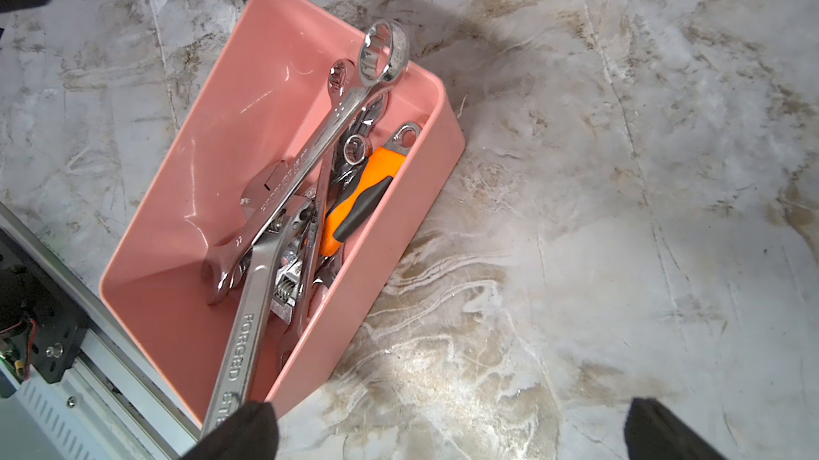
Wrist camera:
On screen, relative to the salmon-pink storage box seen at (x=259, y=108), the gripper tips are lower.
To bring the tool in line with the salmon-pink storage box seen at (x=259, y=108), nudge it left.
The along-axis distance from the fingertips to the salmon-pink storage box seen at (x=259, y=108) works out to 218 mm.
